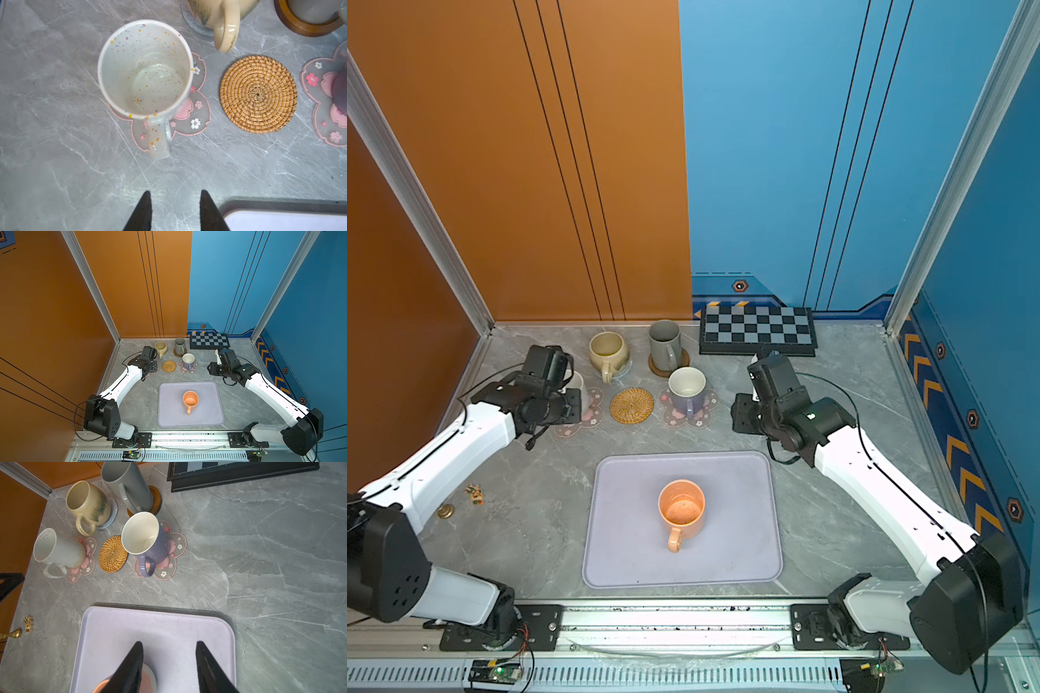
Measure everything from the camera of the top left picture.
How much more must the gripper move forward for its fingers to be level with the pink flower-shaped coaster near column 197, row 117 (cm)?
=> Approximately 15 cm.
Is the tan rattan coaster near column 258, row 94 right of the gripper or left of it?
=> Right, as far as I can tell.
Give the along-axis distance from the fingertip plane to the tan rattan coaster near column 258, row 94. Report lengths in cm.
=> It's 16 cm.
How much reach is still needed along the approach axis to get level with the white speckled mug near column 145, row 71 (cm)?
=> Close to 18 cm.
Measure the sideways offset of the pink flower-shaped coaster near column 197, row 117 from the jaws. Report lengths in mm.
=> 31 mm right, more or less.
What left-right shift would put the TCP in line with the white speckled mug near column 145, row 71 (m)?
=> Maybe 0.05 m left.
